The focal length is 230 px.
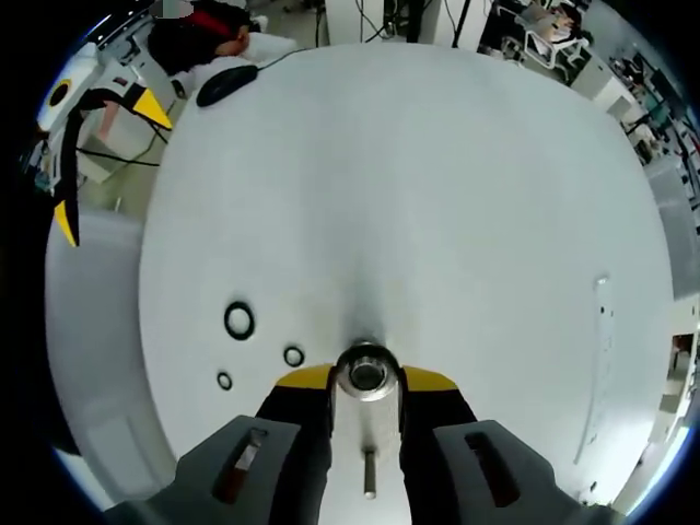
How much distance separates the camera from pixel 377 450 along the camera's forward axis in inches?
6.08

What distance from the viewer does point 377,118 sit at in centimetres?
21.2

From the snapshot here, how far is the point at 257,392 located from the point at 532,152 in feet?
1.294

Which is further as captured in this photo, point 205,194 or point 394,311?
point 205,194

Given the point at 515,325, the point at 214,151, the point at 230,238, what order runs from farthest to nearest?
1. the point at 214,151
2. the point at 230,238
3. the point at 515,325

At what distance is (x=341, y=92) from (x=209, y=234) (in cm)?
22.2

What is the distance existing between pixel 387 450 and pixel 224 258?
22.6cm

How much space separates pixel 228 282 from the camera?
7.31 inches

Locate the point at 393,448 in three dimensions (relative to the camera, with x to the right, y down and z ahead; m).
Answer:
(0.030, 0.156, 0.154)

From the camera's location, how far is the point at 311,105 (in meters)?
0.220

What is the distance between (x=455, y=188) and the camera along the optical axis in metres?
0.193

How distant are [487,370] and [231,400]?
231 millimetres

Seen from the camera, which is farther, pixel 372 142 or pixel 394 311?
pixel 372 142

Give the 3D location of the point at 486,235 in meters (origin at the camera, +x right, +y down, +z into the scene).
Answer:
(0.114, -0.029, 0.185)

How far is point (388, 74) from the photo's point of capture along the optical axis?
0.750 ft

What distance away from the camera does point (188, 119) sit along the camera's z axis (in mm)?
237

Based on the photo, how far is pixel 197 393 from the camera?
16.7 cm

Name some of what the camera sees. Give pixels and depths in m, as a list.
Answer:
- silver washer (366,373): 0.123 m
